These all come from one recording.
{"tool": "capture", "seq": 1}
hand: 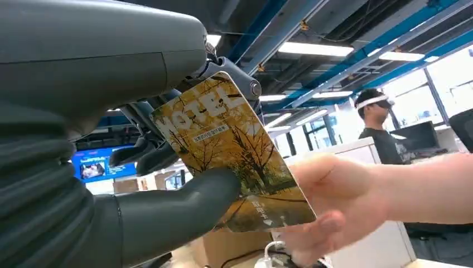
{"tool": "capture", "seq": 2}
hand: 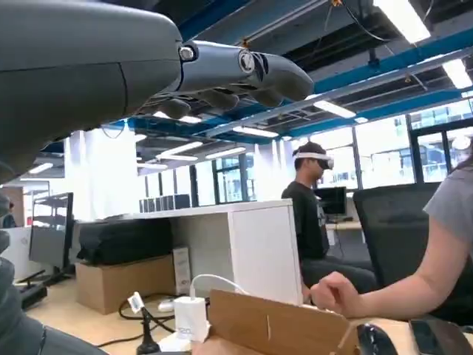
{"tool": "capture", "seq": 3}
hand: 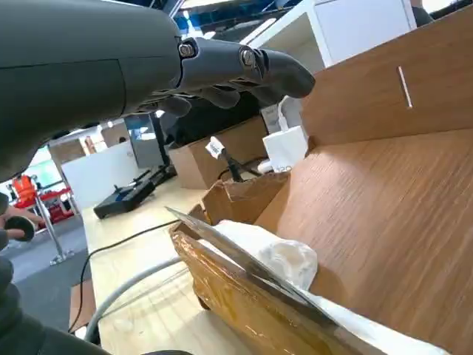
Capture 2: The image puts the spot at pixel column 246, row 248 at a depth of 64 cm.
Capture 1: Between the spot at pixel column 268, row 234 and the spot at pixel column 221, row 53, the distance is 304 cm.
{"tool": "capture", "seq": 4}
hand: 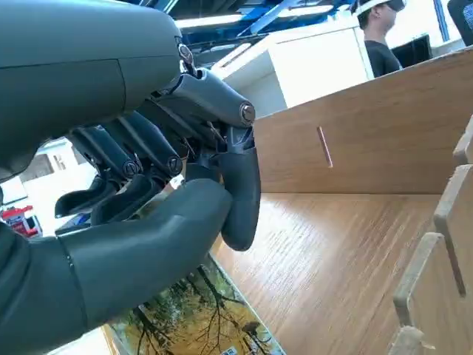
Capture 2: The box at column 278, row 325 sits 33 cm from the camera.
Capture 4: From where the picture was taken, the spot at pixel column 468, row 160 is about 9 cm away.
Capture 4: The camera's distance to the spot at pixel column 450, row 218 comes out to 8 cm.
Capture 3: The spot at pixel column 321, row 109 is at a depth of 26 cm.
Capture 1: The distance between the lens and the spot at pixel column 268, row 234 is 76 cm.
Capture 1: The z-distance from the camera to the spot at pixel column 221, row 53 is 339 cm.
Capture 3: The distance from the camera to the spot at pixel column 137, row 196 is 95 cm.
